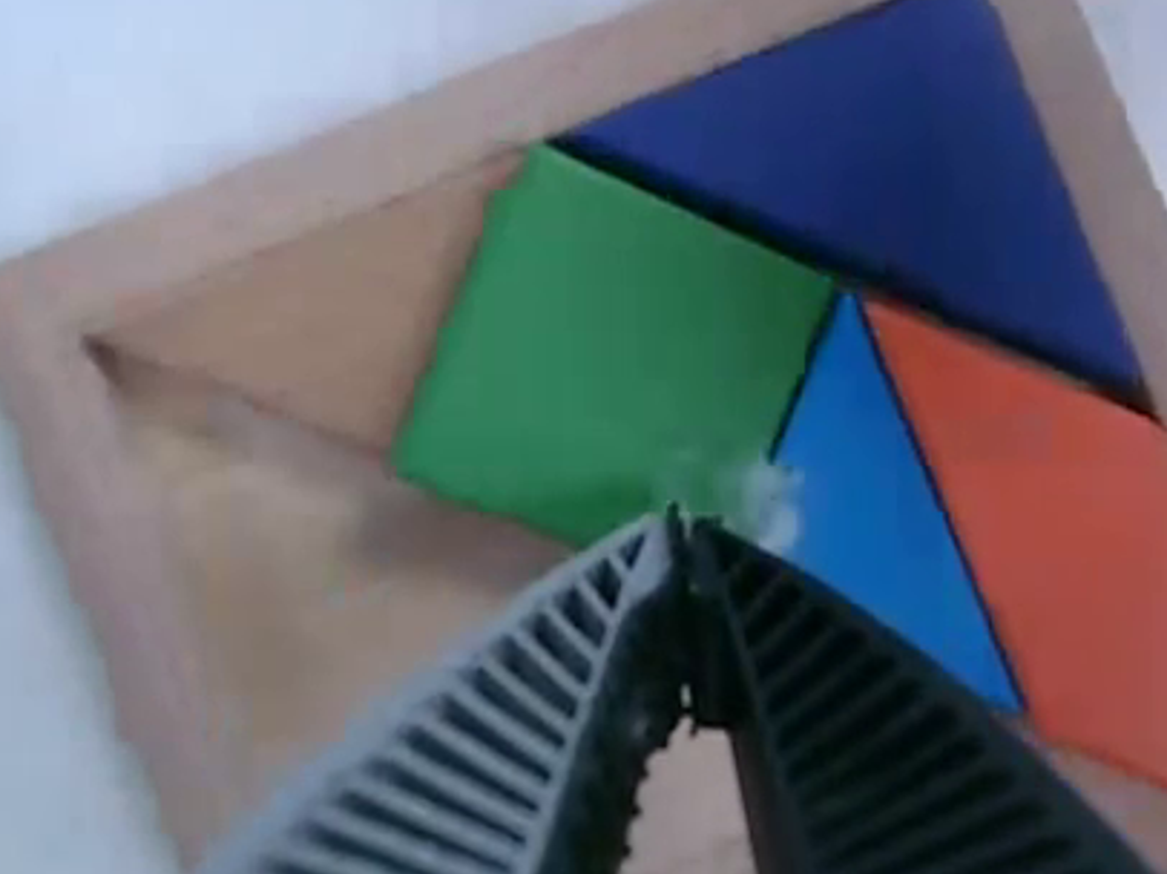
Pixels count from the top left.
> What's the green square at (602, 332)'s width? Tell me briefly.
Around 1.4 in, I'd say.
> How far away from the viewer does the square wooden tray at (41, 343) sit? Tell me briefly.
Somewhere near 5.3 in.
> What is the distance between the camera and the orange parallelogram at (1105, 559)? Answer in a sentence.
It's 5.5 in away.
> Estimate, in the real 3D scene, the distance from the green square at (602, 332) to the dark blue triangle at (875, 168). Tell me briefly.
Roughly 1.4 in in a straight line.
